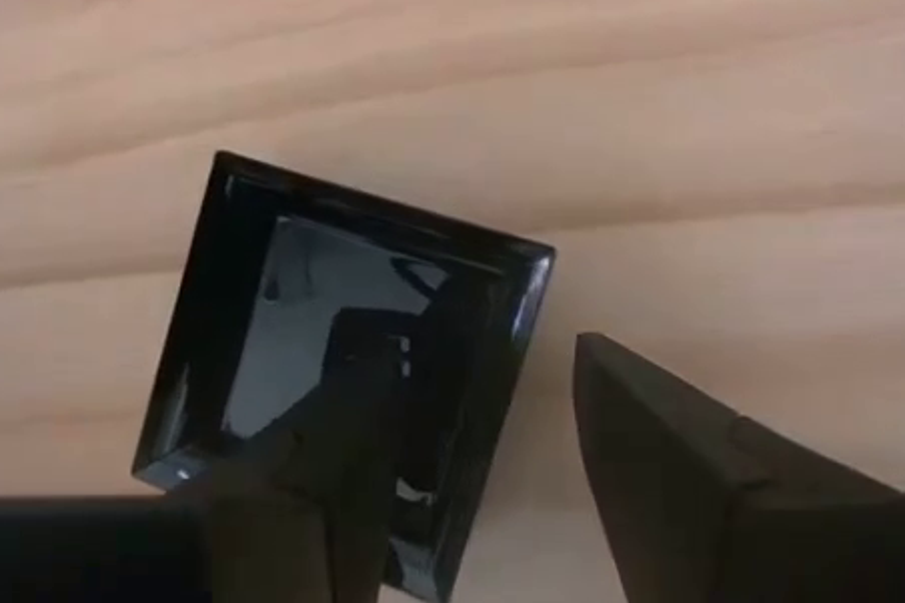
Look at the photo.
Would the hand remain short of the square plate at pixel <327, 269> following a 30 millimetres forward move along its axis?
No.
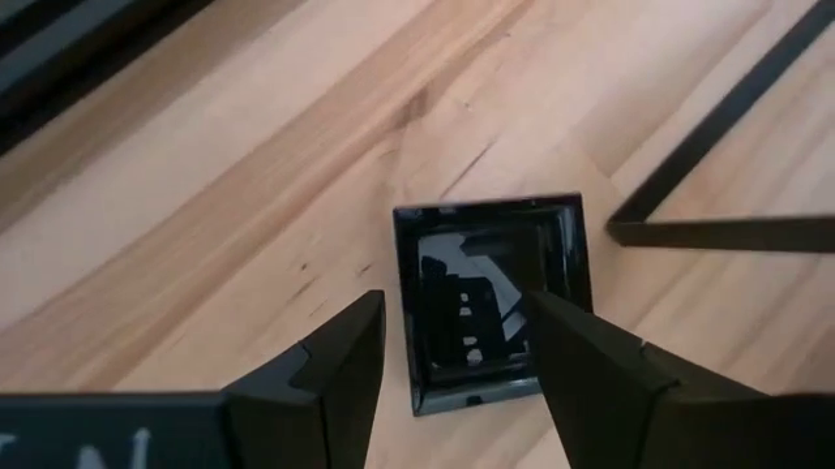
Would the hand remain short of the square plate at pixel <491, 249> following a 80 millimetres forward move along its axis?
No.
